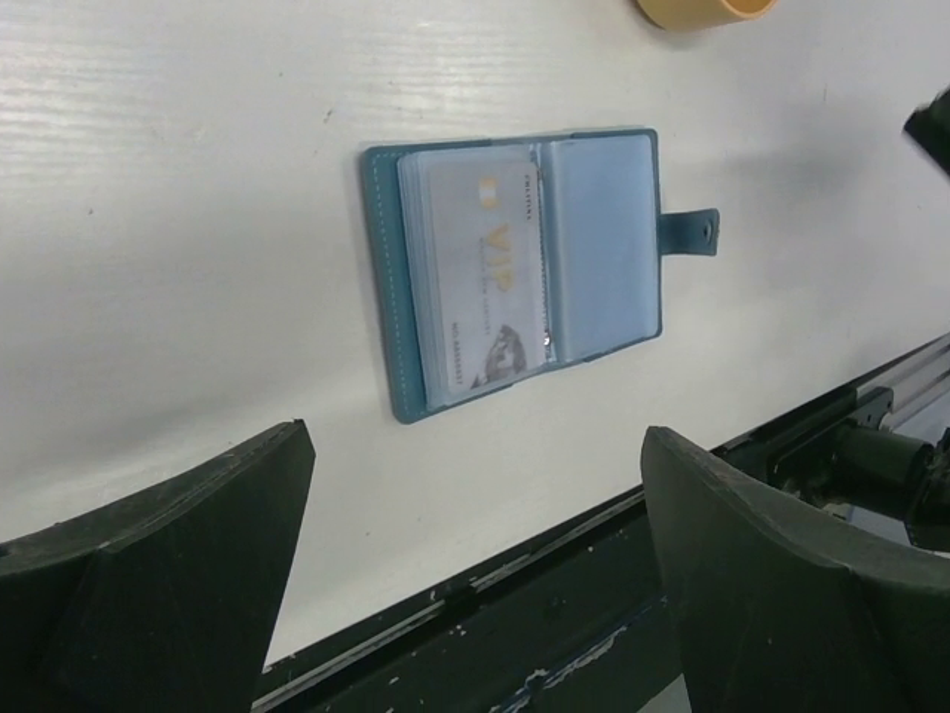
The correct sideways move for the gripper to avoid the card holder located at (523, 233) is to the left.
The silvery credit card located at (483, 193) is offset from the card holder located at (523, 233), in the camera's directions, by 1.6cm to the left, 1.2cm up and 1.6cm back.
